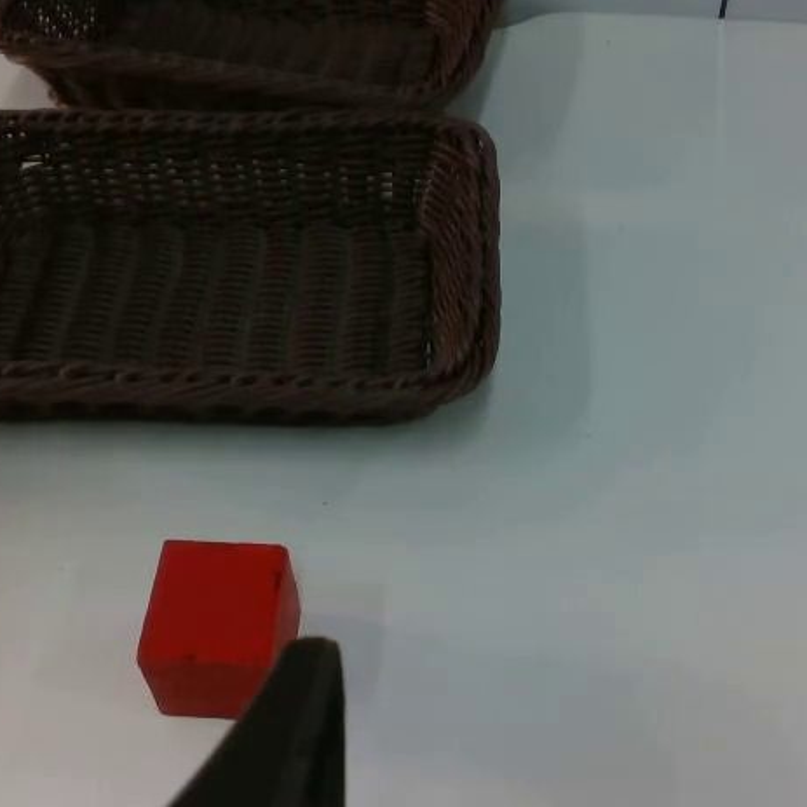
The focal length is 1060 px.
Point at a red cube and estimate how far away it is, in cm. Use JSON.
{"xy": [223, 607], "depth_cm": 38.3}
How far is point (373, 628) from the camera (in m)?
0.43
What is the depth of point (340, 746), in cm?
10.4
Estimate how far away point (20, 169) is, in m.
0.57
